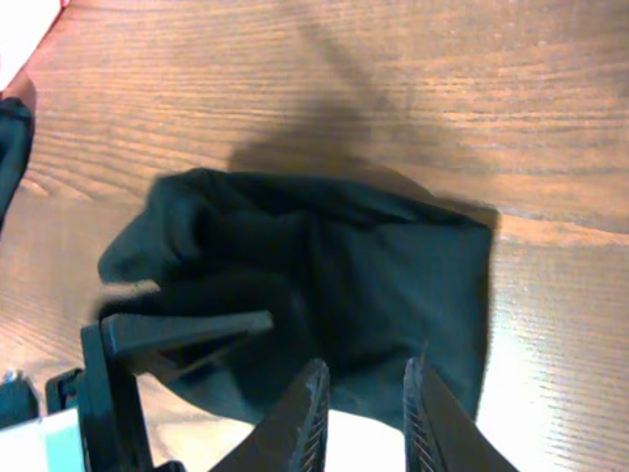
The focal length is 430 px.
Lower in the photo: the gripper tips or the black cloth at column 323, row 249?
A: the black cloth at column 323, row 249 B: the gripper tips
B
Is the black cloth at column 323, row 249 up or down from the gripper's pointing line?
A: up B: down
B
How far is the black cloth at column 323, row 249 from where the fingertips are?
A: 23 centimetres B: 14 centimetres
A
